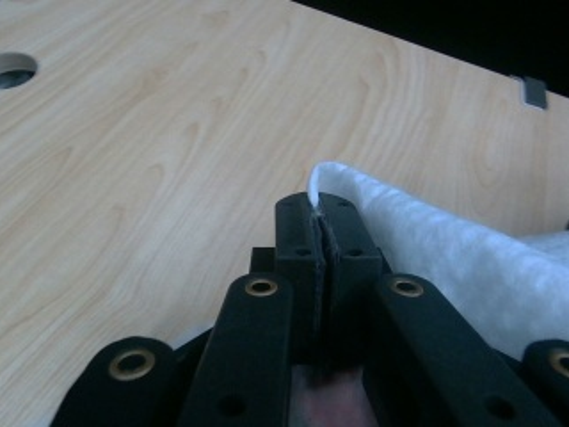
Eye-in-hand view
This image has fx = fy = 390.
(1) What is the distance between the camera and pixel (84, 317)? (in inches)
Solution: 8.1 in
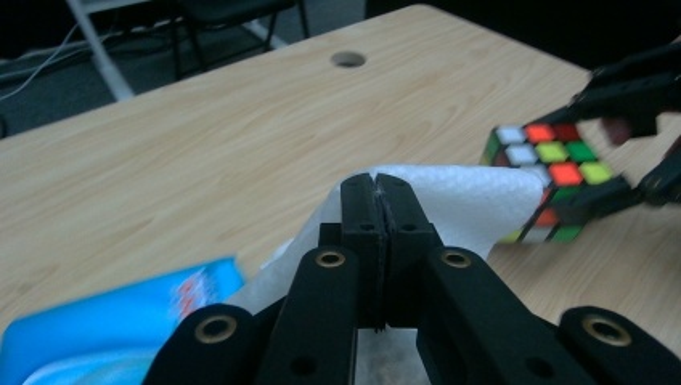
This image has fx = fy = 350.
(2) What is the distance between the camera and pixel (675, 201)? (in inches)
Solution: 7.0 in
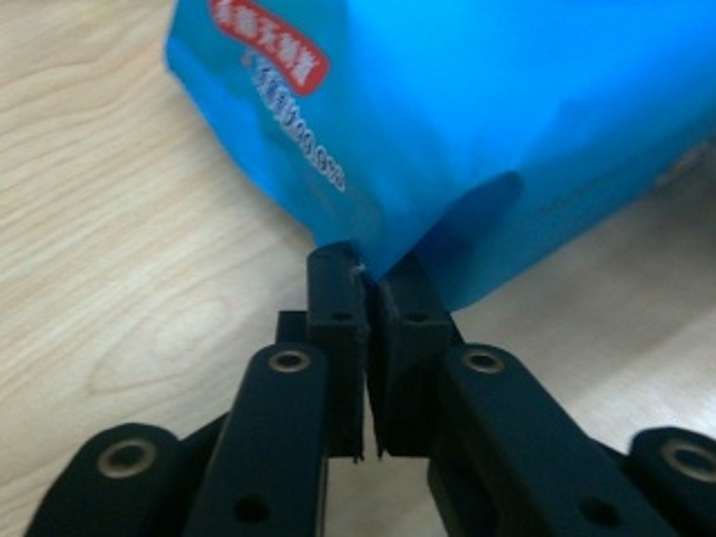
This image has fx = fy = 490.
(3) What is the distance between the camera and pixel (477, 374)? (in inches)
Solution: 2.8 in
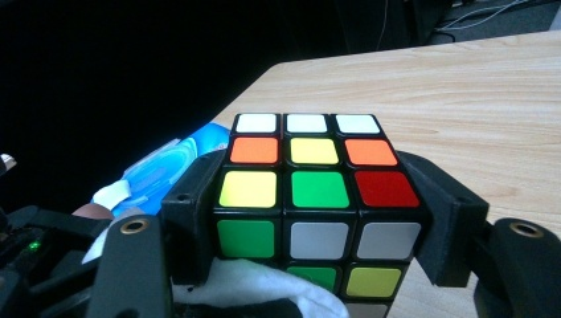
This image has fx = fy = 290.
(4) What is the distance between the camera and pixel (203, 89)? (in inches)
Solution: 42.9 in
